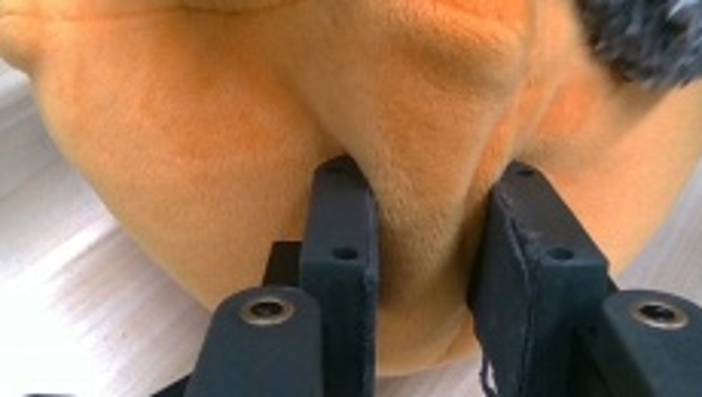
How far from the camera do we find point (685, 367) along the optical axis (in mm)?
61

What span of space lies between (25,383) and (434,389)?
0.091m

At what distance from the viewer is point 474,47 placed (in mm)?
77

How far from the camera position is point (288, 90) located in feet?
0.305

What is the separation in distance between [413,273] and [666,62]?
4.9 cm

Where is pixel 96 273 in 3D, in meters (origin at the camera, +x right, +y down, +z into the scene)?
(-0.062, 0.018, 0.162)

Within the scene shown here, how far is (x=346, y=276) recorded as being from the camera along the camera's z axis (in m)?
0.075

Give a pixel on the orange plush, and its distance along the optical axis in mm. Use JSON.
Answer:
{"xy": [331, 71], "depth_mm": 85}

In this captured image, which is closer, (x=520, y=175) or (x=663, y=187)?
(x=520, y=175)

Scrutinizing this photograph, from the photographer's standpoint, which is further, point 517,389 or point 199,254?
point 199,254

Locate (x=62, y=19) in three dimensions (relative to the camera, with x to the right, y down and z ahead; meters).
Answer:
(-0.045, -0.028, 0.103)

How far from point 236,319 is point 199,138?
1.49 inches

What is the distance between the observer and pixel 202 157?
9.9 cm

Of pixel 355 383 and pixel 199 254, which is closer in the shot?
pixel 355 383

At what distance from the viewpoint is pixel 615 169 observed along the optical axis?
4.42 inches

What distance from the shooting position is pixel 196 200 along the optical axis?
10.2 centimetres

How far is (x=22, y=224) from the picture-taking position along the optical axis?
0.166 meters
